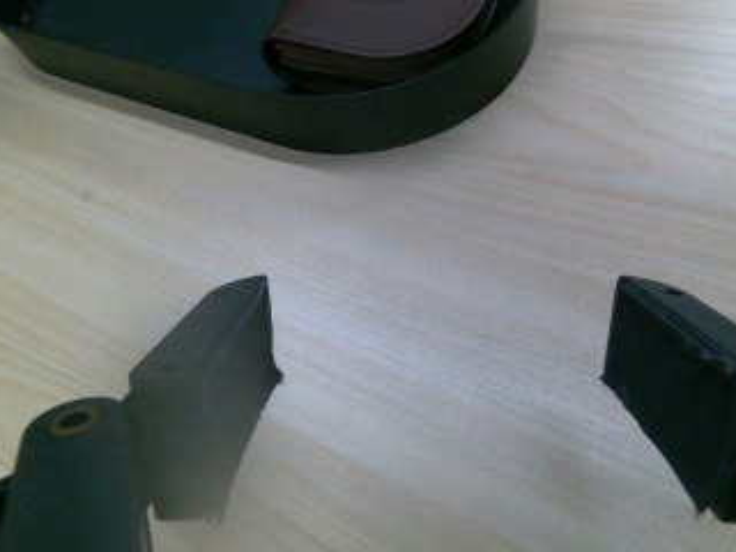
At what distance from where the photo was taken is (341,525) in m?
0.138

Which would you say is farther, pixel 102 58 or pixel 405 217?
pixel 102 58

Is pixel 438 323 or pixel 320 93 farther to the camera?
pixel 320 93

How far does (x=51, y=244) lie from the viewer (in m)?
0.207

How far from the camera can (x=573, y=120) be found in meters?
0.187

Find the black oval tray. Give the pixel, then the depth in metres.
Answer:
(369, 120), 0.183 metres

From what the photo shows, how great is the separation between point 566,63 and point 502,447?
156mm

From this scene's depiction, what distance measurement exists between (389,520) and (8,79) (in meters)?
0.289

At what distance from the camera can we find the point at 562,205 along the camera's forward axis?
6.74 inches

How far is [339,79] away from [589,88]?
0.099 meters

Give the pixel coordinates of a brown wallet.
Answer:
(378, 35)

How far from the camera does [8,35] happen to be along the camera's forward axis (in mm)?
246

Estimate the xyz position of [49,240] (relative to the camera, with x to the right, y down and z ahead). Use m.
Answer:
(-0.129, -0.015, 0.209)

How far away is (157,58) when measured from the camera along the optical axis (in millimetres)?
252

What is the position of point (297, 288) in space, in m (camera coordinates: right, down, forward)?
(-0.024, 0.004, 0.176)

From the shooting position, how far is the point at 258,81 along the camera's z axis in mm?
230

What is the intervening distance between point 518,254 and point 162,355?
0.124m

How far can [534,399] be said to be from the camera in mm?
143

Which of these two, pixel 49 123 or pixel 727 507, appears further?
pixel 49 123
